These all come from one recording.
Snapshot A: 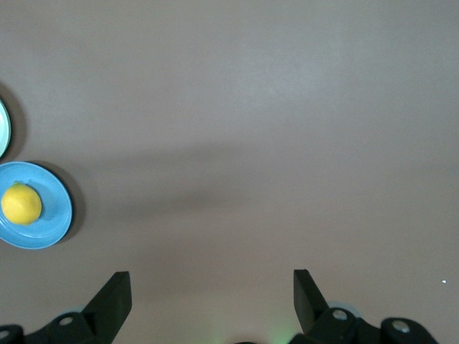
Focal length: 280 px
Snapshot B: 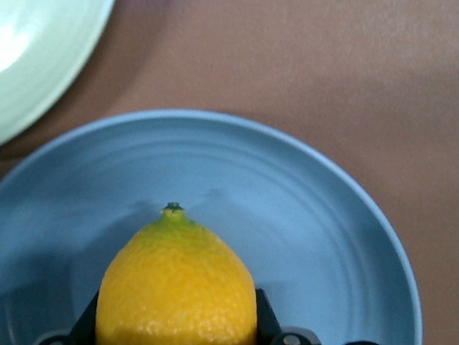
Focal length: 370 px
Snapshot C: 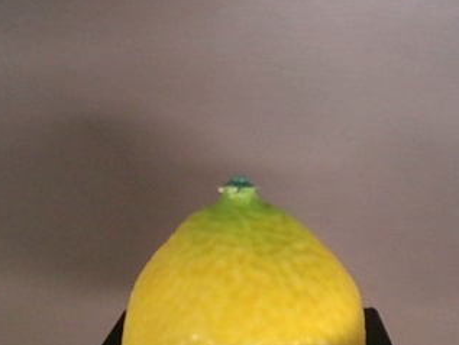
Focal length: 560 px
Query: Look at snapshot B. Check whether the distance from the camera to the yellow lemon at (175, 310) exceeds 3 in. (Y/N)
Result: Y
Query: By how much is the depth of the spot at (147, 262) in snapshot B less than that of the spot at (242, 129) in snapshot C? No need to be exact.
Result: 5 in
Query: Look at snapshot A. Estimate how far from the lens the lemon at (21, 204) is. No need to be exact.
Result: 22 in
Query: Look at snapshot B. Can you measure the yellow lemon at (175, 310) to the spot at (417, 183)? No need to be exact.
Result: 5 in
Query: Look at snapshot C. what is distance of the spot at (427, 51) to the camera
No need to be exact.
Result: 9 in
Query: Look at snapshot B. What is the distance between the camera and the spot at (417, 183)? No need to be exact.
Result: 6 in
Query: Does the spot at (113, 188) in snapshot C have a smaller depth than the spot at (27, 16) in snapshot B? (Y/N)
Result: N
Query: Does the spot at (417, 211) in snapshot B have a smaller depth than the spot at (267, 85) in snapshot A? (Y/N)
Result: Y
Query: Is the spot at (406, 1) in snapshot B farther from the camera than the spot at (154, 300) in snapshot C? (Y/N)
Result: Y
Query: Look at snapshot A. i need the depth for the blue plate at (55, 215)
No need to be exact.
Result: 24 in
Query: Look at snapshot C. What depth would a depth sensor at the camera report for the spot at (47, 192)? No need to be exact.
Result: 10 in
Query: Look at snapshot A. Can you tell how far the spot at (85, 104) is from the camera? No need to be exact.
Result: 22 in
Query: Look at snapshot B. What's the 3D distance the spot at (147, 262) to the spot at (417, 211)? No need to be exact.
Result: 5 in
